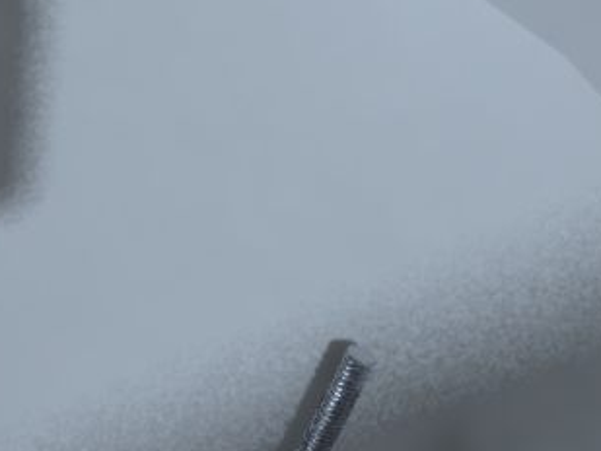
Input: How far does the camera sit from the point at (x=236, y=430)? I need it in centimetres. Digits only.
Output: 11.6
Input: How far does the camera sit from the point at (x=566, y=86)? I need it in centimetres. Digits only.
Output: 9.8
Input: How far does the camera sit from the plate near (x=183, y=243)? I need it in centimetres. Digits only.
Output: 10.2
